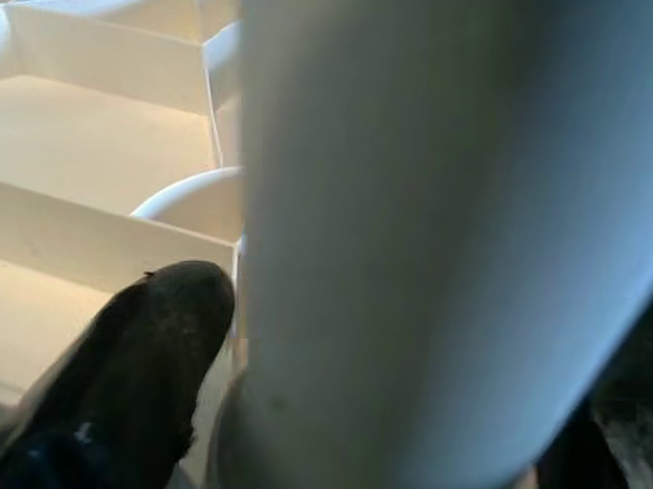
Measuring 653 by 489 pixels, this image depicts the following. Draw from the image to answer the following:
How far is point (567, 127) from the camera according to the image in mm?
45

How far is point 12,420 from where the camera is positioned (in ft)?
0.207

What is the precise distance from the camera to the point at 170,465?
0.070 m

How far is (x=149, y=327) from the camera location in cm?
7.4

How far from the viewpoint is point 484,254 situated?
0.051 metres

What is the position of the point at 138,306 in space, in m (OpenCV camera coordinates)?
(-0.027, 0.009, 0.075)

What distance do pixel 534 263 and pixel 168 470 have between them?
0.053 meters

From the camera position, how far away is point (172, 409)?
0.072m

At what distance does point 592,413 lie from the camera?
0.228ft

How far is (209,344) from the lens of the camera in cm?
8.3

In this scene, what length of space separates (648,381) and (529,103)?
0.043 metres

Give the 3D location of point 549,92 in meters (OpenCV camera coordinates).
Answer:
(0.019, -0.013, 0.043)

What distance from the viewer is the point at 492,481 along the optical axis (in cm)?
6.8

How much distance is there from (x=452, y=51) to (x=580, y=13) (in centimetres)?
1.0

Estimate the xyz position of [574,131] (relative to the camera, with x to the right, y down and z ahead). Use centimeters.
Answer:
(2.2, -1.0, 4.5)

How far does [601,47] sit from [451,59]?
0.039 ft

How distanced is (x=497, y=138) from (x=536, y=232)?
10 millimetres
